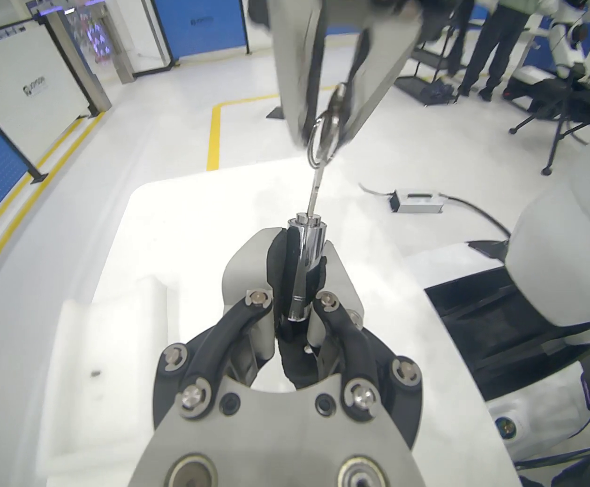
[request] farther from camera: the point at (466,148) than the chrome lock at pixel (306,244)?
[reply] Yes.
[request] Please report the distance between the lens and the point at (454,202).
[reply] 1.43 meters.
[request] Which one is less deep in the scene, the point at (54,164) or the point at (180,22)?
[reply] The point at (54,164).
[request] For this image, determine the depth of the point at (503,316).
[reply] 0.63 meters.
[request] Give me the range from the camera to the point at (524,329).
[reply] 0.59 meters.
